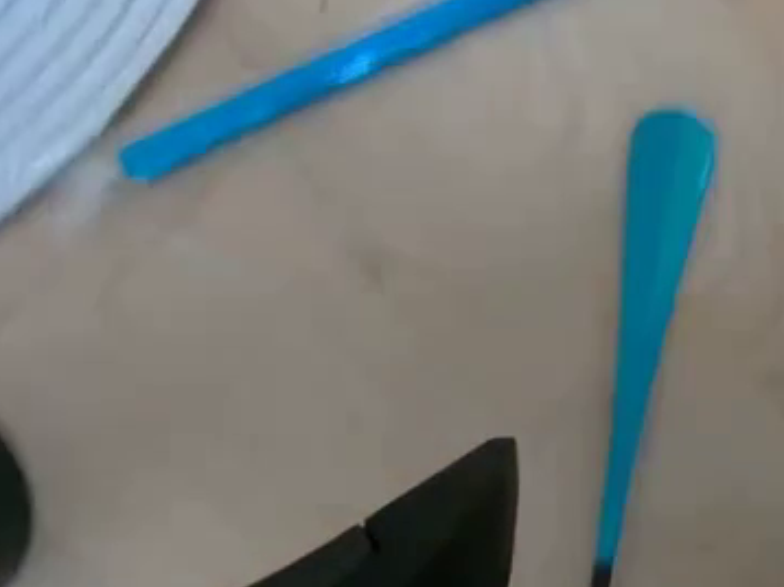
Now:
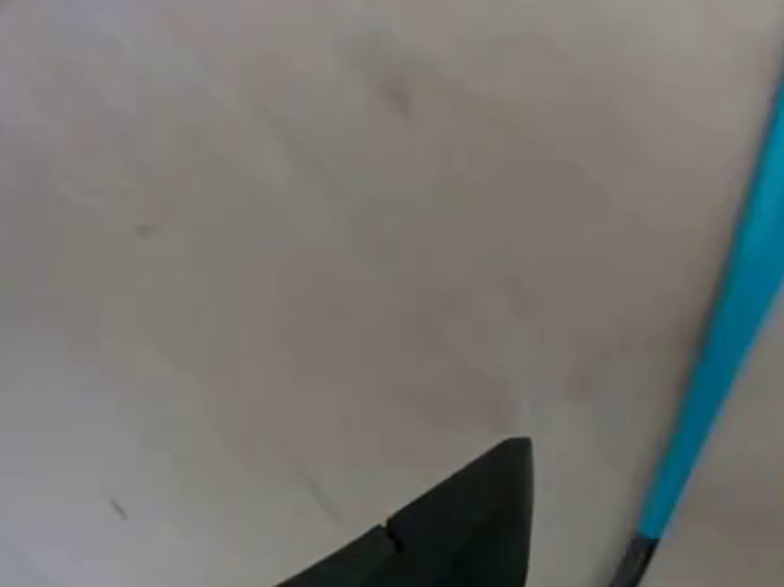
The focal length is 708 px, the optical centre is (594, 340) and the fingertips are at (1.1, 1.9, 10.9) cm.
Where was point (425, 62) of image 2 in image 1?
[386, 243]
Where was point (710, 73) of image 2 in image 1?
[573, 215]
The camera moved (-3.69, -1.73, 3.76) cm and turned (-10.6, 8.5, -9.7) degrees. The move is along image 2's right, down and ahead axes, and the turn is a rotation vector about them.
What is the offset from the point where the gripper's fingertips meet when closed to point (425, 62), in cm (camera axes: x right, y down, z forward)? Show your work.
Match in image 1: (386, 243)
Lens distortion: small
With the camera's turn undone = (386, 243) rotated by (10.6, -8.5, 9.7) degrees = (286, 47)
Disparity in x = 286 - 425 = -139 px
Pixels from centre = 286 - 594 = -308 px
Depth = (focal length * move right - pixels from centre * move ahead) / disparity = (708 * (-3.69) - (-308) * 3.76) / (-139) = (-2612.52 - (-1158.08)) / (-139) = -1454.44 / (-139) = 10.5 cm
Right of the camera = (x - centre x) * depth / focal length = (425 - 594) * 10.5 / 708 = -2.5 cm
Down from the camera = (y - centre y) * depth / focal length = (62 - 340) * 10.5 / 708 = -4.1 cm
Offset = (right, down, depth) - fingertips = (-2.5, -4.1, 10.5) - (1.1, 1.9, 10.9) = (-3.6, -6.0, -0.4) cm
Between the fingers? no
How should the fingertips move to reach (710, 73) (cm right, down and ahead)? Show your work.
Match in image 1: (573, 215)
Lens distortion: small
With the camera's turn undone = (573, 215) rotated by (10.6, -8.5, 9.7) degrees = (497, 60)
Disparity in x = 497 - 710 = -213 px
Pixels from centre = 497 - 594 = -97 px
Depth = (focal length * move right - pixels from centre * move ahead) / disparity = (708 * (-3.69) - (-97) * 3.76) / (-213) = (-2612.52 - (-364.72)) / (-213) = -2247.8 / (-213) = 10.6 cm
Right of the camera = (x - centre x) * depth / focal length = (710 - 594) * 10.6 / 708 = 1.7 cm
Down from the camera = (y - centre y) * depth / focal length = (73 - 340) * 10.6 / 708 = -4.0 cm
Offset = (right, down, depth) - fingertips = (1.7, -4.0, 10.6) - (1.1, 1.9, 10.9) = (0.6, -5.9, -0.3) cm
Between the fingers? no
